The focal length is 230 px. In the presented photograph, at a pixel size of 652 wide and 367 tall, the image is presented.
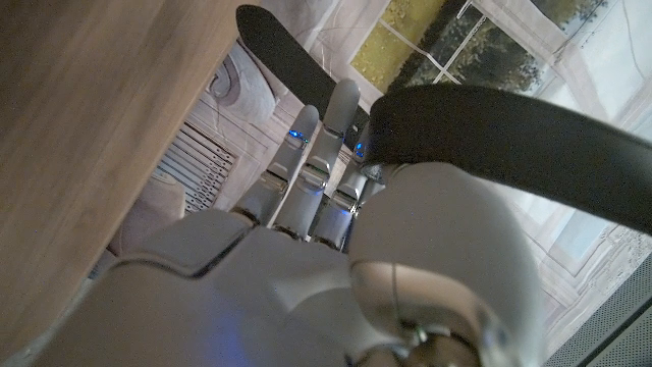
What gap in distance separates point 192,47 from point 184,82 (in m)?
0.048

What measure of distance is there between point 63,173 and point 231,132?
0.670 feet

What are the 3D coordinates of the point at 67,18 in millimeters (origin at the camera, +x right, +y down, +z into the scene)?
(-181, -110, 157)

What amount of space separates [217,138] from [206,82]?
83 mm

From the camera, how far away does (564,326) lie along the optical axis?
1.519 ft

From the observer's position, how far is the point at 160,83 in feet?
0.877

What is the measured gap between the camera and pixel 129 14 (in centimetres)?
18.9

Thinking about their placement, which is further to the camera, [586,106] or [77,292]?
[77,292]

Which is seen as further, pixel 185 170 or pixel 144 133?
pixel 185 170

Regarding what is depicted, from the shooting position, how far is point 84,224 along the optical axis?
30.6cm

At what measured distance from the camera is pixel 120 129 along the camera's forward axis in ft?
0.846

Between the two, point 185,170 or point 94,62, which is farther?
point 185,170

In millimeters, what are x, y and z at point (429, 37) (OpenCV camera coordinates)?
(149, -213, 339)

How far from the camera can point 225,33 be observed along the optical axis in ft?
1.020

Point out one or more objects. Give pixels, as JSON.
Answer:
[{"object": "belt", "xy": [489, 138]}]

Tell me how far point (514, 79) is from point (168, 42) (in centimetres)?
45.1

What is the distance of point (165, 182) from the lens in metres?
0.405

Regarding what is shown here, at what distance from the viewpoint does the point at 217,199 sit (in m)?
0.418
